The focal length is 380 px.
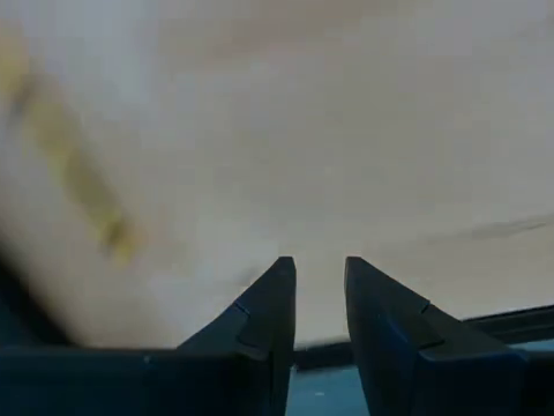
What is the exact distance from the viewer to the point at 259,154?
145mm

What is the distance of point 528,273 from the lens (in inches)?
6.33

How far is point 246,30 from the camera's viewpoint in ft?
0.404

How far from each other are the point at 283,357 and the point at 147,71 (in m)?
0.111

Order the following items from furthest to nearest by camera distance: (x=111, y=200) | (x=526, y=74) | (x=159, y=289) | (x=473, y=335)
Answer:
(x=159, y=289) → (x=111, y=200) → (x=526, y=74) → (x=473, y=335)

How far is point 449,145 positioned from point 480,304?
0.085 metres

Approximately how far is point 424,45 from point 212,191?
0.094 meters

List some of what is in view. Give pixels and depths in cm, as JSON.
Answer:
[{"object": "blurred yellow crayon", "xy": [58, 151], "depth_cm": 15.3}]

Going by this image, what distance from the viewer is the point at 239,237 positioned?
0.545 ft

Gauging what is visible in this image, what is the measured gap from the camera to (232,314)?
0.069m

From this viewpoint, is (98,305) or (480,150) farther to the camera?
(98,305)

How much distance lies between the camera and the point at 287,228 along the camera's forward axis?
0.161 metres

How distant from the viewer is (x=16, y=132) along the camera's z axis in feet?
0.493

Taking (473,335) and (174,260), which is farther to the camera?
(174,260)

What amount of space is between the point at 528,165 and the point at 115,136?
15.8 cm

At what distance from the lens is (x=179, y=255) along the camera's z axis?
0.175 m

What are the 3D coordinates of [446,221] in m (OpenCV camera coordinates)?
(0.070, 0.006, 0.152)

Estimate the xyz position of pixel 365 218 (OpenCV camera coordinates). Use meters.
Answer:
(0.037, 0.005, 0.155)
